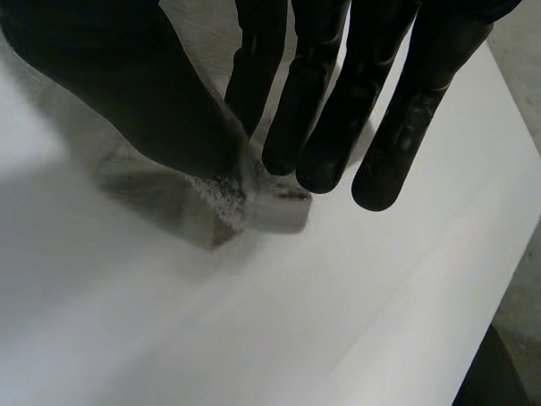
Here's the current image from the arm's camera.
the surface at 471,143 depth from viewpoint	18.6 in
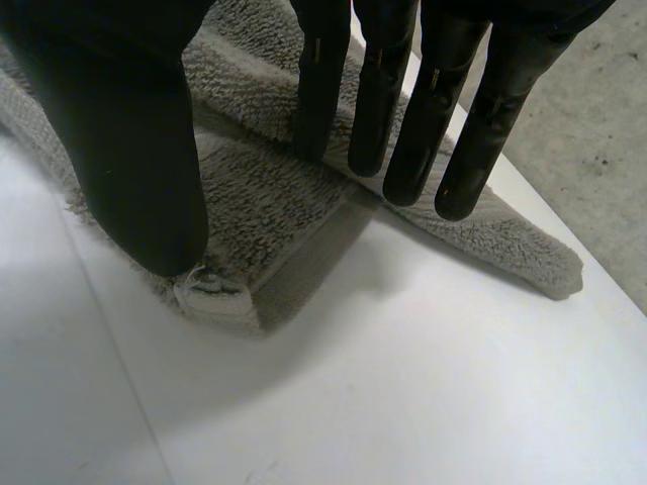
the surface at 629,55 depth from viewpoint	17.4 in
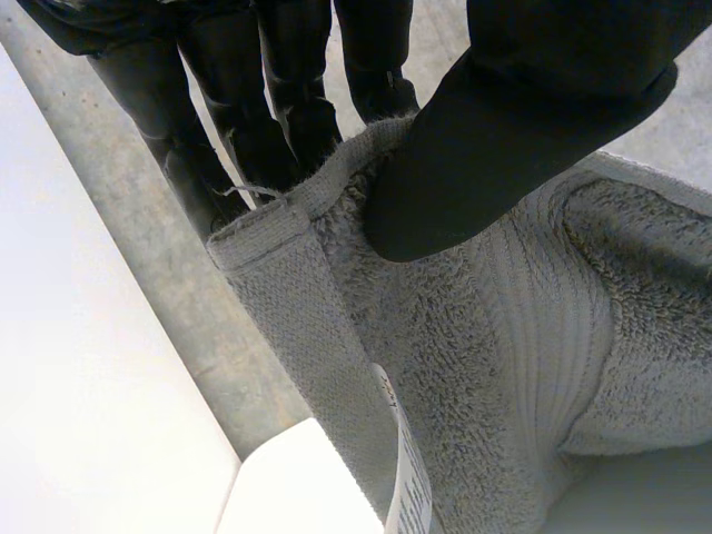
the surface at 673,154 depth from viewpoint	26.7 in
